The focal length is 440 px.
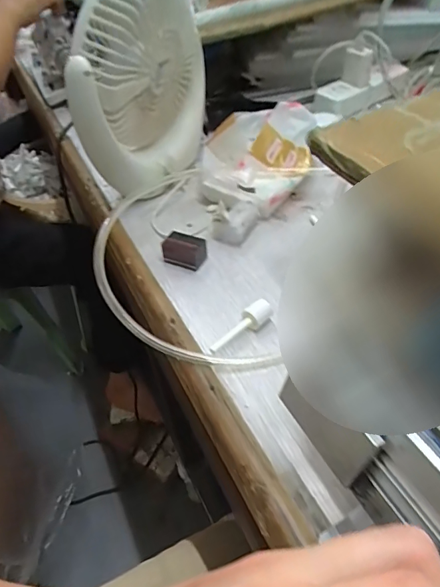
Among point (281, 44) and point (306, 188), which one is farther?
point (281, 44)

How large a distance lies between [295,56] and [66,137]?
15.97 inches

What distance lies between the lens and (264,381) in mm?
333

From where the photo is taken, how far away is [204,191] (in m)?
0.515

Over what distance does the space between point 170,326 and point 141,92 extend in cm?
24.9

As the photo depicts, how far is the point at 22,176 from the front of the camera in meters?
0.862

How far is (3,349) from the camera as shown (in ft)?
4.566

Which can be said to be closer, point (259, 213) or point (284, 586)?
point (284, 586)

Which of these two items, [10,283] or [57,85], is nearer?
[57,85]

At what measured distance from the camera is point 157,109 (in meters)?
0.492

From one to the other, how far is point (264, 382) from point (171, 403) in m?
0.710

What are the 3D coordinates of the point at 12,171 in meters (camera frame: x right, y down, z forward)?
(-0.414, -0.243, 0.876)

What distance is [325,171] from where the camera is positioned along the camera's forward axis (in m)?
0.508

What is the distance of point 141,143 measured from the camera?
1.708 feet

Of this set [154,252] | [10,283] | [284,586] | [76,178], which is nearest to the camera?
[284,586]

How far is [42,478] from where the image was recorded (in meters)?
0.675

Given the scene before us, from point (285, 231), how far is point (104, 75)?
9.07 inches

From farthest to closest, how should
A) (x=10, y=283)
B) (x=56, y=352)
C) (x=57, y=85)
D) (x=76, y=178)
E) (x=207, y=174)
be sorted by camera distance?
(x=56, y=352) > (x=10, y=283) > (x=57, y=85) > (x=76, y=178) > (x=207, y=174)

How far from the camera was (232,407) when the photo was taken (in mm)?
309

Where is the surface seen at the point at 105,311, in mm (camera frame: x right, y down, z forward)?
(-261, 40, 1002)

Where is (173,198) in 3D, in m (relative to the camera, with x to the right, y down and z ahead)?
(-0.054, -0.110, 0.511)

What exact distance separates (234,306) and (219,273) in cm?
5.2

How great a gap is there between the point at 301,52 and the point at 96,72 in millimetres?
459
